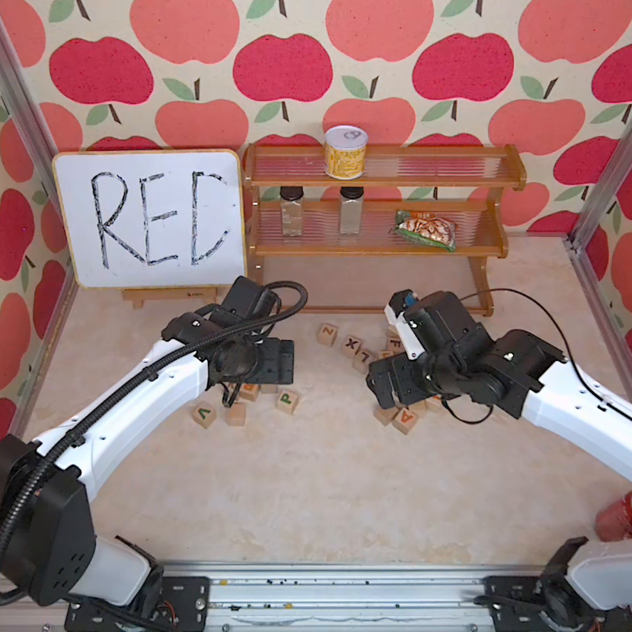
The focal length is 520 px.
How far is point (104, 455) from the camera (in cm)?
45.8
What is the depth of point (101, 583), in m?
0.57
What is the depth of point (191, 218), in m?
1.01
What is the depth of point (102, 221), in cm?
100.7
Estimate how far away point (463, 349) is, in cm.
58.4
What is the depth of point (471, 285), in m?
1.16
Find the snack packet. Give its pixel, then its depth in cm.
(440, 230), 95.4 cm
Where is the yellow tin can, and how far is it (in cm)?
(346, 149), 88.0 cm
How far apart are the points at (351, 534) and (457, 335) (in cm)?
41.8
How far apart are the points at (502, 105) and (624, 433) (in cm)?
74.8
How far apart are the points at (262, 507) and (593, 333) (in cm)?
73.6
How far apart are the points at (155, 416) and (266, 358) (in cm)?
25.7
